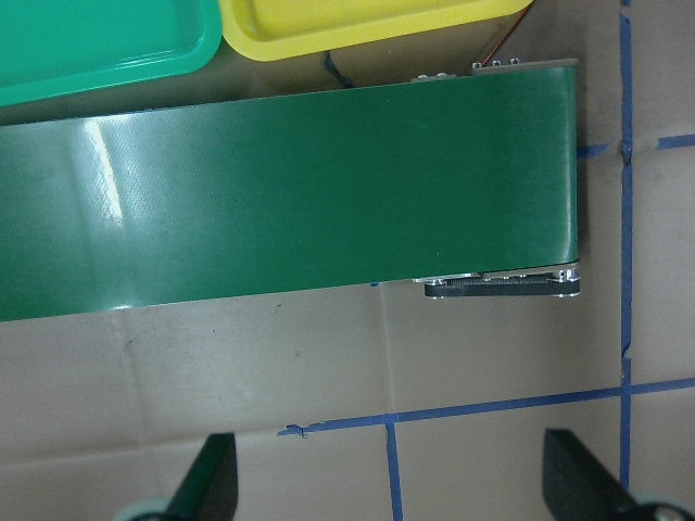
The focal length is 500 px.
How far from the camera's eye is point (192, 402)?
49.2 centimetres

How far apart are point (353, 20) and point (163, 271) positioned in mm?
260

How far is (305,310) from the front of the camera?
475 millimetres

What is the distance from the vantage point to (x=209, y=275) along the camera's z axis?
1.286 ft

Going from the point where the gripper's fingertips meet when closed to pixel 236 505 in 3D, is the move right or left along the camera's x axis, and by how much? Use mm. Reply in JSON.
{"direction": "left", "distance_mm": 45}

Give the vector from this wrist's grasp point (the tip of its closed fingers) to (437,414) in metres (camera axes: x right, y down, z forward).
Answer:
(0.072, 0.097, 0.341)

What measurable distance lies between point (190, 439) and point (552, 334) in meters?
0.371

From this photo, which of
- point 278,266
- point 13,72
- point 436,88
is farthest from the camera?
point 13,72

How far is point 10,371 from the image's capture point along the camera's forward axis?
0.480 meters

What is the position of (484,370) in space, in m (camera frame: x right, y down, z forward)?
(0.128, 0.112, 0.492)

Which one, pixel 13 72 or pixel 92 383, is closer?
pixel 13 72

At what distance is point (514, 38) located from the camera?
428mm

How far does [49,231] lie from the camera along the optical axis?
38.1 cm

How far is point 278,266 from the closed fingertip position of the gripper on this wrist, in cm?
24.9

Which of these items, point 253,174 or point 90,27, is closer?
point 253,174

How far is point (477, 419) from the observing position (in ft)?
1.652

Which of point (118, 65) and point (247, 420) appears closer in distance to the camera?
point (118, 65)

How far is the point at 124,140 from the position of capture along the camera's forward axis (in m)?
0.370

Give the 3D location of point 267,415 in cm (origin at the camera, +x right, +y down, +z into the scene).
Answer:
(-8.5, 15.7, 49.7)

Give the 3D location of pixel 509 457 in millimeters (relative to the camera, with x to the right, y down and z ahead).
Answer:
(160, 206, 514)

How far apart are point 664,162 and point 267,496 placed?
50.2 centimetres

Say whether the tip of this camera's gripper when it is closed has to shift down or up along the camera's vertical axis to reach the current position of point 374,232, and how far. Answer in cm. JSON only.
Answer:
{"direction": "up", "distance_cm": 7.9}

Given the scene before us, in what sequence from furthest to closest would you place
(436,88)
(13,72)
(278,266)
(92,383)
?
(92,383), (13,72), (278,266), (436,88)

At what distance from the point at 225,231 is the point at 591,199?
0.327 meters

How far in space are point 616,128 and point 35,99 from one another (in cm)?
49.5

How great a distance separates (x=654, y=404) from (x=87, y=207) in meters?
0.554

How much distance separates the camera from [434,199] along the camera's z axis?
38.6 centimetres
